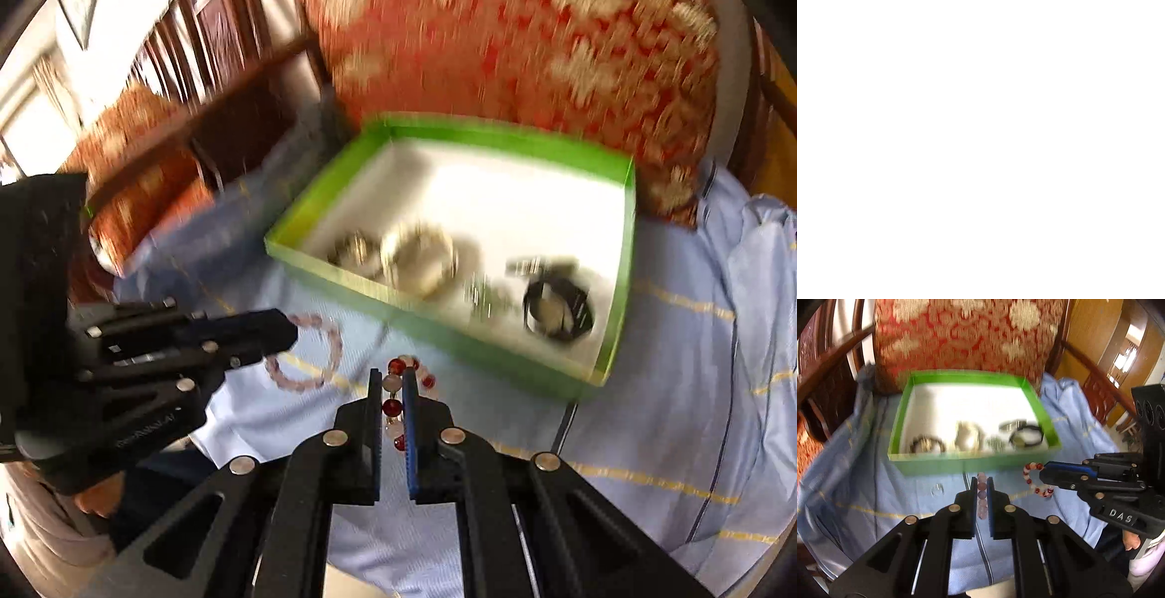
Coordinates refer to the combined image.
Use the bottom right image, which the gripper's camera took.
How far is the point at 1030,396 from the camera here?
0.301m

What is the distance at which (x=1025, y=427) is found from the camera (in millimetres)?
244

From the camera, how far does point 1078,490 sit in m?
0.096

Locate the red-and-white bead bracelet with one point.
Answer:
[1035,482]

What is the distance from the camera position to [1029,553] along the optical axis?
0.045 m

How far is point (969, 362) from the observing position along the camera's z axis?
259 millimetres

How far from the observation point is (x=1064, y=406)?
354 mm

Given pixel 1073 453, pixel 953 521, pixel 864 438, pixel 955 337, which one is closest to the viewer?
pixel 953 521

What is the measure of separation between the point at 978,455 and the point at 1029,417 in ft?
0.600

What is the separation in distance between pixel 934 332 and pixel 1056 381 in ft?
1.399

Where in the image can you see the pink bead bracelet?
(982, 497)

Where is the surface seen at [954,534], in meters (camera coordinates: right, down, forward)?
(-0.014, 0.047, 0.064)

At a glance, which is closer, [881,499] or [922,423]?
[881,499]

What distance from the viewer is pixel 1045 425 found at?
0.262 metres

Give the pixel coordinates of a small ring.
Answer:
(937, 489)

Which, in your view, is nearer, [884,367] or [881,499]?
[881,499]

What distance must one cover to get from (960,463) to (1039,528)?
14.5cm

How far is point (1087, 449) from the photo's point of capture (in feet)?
1.034

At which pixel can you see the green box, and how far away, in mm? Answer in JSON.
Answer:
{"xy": [934, 463], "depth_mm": 181}

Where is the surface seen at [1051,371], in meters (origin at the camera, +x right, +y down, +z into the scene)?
(0.276, -0.294, 0.452)

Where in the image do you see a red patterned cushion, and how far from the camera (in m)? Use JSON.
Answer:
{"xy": [967, 336], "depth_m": 0.208}

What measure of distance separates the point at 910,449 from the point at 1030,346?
0.326 m
